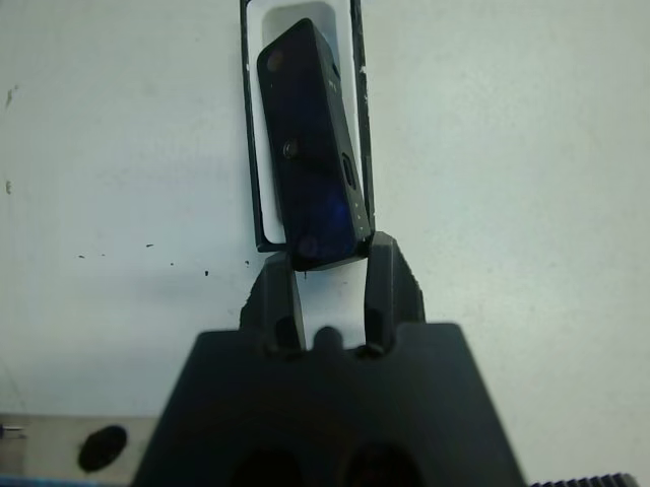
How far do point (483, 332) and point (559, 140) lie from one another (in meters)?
0.093

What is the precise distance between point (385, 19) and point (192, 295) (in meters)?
0.158

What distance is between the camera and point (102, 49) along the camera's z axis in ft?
0.479

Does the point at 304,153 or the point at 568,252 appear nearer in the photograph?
the point at 304,153

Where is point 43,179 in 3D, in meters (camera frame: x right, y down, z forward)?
(-0.149, -0.041, 0.150)

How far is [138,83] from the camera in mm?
145

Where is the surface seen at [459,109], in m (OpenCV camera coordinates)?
(0.056, -0.069, 0.136)

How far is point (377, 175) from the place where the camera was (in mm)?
139

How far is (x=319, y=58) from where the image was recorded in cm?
11.0

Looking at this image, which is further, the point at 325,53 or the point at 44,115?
the point at 44,115

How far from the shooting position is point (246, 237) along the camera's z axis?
143mm

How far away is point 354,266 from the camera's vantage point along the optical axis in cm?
14.0

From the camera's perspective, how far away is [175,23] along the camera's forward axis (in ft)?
0.471

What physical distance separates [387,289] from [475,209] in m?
0.078

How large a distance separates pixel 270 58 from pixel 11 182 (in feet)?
0.500

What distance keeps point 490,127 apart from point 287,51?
0.092 metres

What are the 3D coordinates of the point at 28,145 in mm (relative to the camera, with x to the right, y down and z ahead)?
(-158, -59, 150)

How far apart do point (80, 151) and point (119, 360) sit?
10.6 centimetres

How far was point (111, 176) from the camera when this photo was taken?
0.147 m

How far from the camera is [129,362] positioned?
14.7 centimetres

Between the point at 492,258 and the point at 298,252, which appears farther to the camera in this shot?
the point at 492,258
